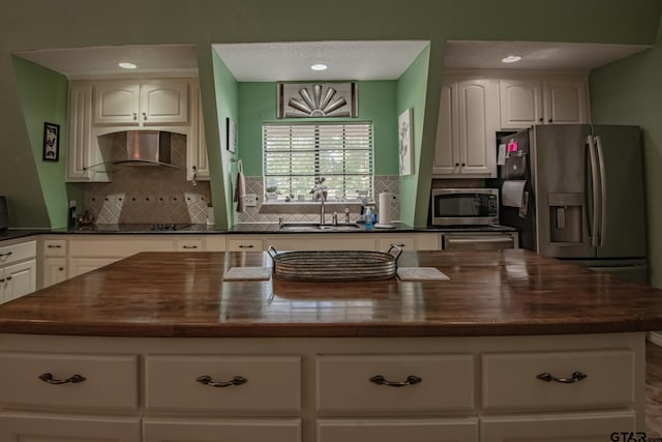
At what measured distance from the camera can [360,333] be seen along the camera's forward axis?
1058mm

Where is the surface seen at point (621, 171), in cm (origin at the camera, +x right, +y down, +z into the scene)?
(242, -41, 346)

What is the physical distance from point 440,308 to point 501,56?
319 centimetres

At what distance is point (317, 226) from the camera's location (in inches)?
170

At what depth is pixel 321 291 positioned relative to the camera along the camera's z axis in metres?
1.42

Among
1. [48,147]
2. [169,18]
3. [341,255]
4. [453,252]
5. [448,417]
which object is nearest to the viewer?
[448,417]

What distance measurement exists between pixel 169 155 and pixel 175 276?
2900 mm

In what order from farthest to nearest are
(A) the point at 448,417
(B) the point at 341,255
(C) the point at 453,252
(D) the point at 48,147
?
1. (D) the point at 48,147
2. (C) the point at 453,252
3. (B) the point at 341,255
4. (A) the point at 448,417

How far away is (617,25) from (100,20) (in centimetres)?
407

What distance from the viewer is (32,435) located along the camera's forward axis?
1132mm

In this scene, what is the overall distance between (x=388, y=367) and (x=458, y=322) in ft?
0.72

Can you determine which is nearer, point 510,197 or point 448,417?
point 448,417

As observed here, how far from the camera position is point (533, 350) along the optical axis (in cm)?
110

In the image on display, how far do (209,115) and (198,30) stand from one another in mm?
650

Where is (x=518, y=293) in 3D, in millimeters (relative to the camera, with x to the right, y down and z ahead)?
(619, 239, 1365)

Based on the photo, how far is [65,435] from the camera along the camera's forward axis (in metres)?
1.12

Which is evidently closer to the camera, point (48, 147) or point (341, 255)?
point (341, 255)

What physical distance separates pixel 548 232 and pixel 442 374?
280 centimetres

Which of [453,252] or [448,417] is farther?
[453,252]

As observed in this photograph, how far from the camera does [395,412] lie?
3.56 feet

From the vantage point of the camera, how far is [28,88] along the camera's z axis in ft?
11.7

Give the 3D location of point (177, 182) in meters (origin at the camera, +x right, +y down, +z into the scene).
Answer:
(-1.63, -0.41, 4.40)

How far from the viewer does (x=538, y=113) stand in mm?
4035
